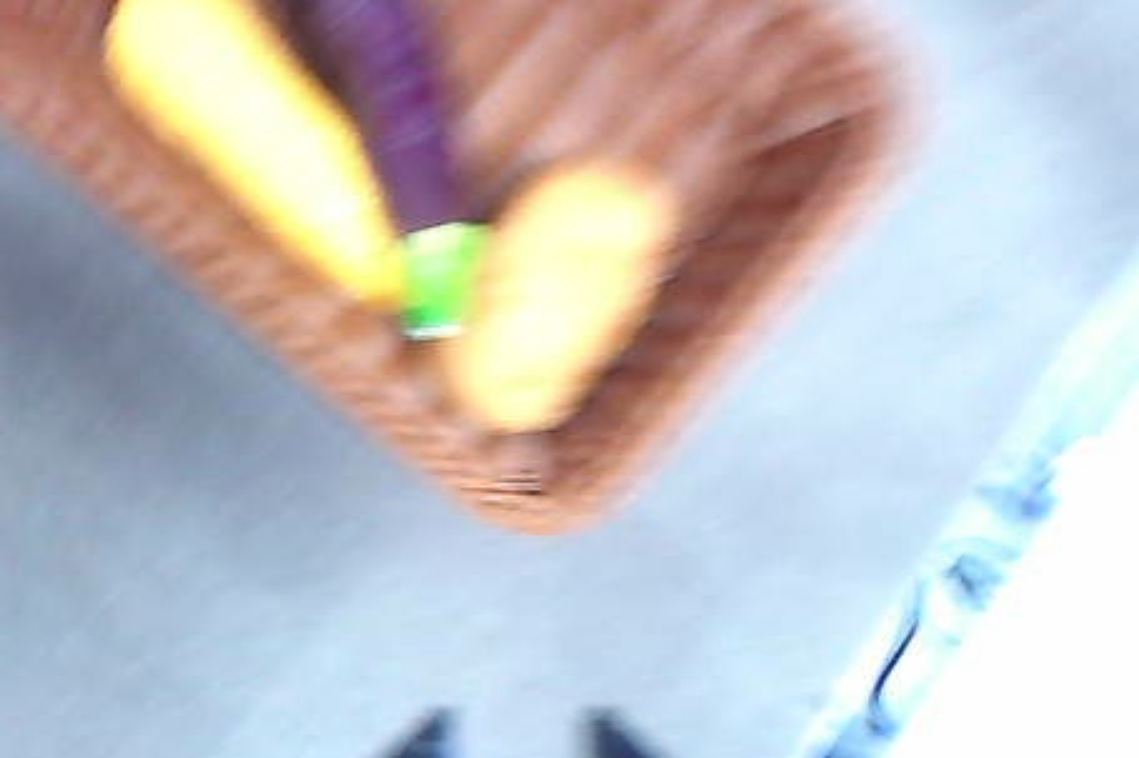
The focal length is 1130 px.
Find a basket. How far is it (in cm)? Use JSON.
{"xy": [669, 41], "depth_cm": 42.8}
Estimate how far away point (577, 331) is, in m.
0.390
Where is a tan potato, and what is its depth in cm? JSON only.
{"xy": [569, 276], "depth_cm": 38.5}
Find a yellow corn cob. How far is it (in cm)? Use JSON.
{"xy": [196, 58], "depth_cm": 37.8}
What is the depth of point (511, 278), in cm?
38.6
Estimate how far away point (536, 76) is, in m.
0.431
